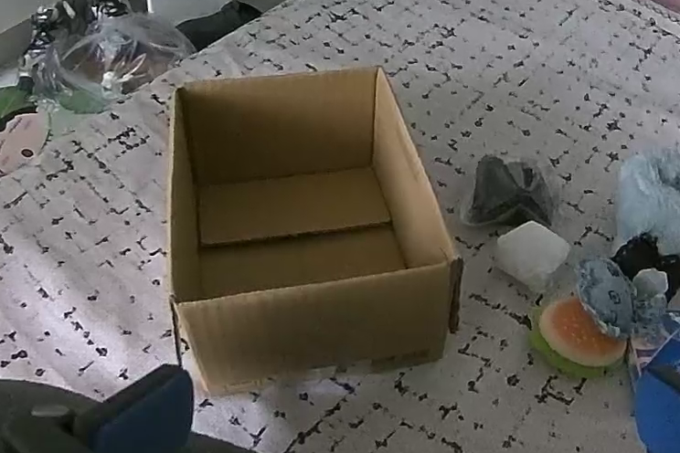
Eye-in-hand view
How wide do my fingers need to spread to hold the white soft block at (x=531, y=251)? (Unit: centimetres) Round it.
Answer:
4 cm.
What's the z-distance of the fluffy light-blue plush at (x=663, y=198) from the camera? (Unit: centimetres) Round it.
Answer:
45 cm.
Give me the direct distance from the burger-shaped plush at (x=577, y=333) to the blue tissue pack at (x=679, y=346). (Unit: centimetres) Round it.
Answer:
7 cm.
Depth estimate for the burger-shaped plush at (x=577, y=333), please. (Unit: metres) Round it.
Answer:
0.41 m.
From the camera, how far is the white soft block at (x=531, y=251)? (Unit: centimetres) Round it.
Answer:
46 cm.
